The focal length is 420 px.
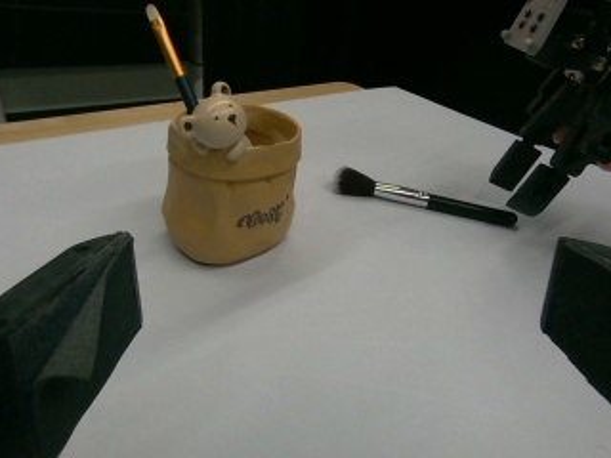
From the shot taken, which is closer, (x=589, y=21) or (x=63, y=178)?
(x=589, y=21)

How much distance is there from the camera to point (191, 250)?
0.809 ft

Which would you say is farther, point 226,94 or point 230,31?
point 230,31

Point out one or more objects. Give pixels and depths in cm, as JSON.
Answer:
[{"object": "cup", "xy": [230, 191], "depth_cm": 22.6}, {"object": "brush", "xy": [428, 199], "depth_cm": 34.5}]

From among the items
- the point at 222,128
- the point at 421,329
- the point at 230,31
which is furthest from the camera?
the point at 230,31

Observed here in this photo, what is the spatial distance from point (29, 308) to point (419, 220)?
0.306 metres

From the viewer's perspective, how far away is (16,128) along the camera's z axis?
0.409 metres

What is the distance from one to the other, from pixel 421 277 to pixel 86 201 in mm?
238

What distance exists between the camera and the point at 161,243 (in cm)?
26.5

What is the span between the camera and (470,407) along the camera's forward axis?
197mm

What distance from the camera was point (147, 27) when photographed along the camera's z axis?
1.546 m

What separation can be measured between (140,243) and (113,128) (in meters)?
0.188

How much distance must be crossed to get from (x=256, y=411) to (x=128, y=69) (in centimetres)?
168.5

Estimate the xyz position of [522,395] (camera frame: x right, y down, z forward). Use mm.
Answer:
(108, 83, 207)

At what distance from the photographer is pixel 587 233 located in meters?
0.356

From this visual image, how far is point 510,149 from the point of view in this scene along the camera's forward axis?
1.127ft

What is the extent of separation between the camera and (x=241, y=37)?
6.831 feet

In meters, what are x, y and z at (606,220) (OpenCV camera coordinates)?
(0.275, -0.008, 0.381)
